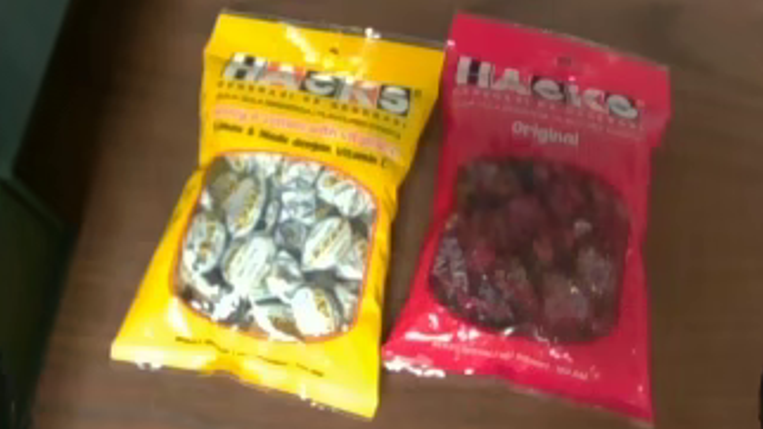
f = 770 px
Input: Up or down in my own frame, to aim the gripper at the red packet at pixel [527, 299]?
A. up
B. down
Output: B
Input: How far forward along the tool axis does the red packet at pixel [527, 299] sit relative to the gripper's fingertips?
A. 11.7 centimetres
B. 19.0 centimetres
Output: B
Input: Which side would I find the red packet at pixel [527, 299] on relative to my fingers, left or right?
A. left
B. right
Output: B
